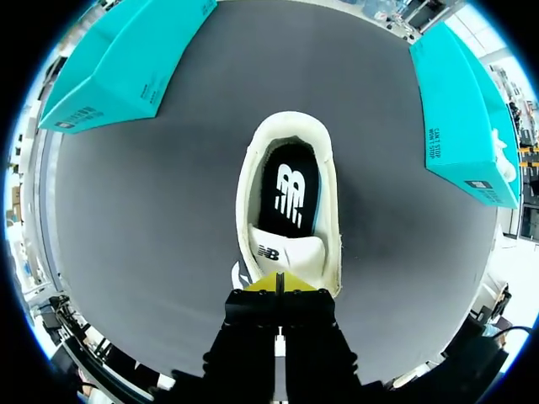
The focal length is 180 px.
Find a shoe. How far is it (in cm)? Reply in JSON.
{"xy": [287, 212], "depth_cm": 17.0}
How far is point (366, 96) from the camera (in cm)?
19.9
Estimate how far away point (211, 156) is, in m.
0.199
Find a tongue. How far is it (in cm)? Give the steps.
Pixel: (300, 257)
Opposite edges: (251, 250), (323, 263)
Size in pixels = sqrt((323 - 251)^2 + (263 - 250)^2) = 73 px
Actual size ≈ 5.2 cm
Depth = focal length * actual size / size in pixels = 180 * 5.2 / 73 = 12.8 cm
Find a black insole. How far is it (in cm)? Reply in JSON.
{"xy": [290, 185], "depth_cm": 16.4}
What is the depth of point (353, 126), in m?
0.204
